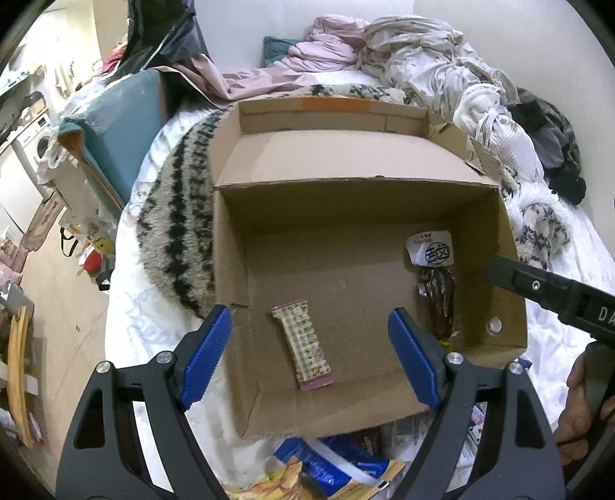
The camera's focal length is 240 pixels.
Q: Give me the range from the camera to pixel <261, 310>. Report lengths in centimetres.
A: 23.6 centimetres
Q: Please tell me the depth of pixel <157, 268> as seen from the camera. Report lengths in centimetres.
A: 21.0 centimetres
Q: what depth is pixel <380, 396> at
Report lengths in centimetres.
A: 16.9 centimetres
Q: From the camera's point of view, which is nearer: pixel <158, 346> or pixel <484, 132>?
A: pixel <158, 346>
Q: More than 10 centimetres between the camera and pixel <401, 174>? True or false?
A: true
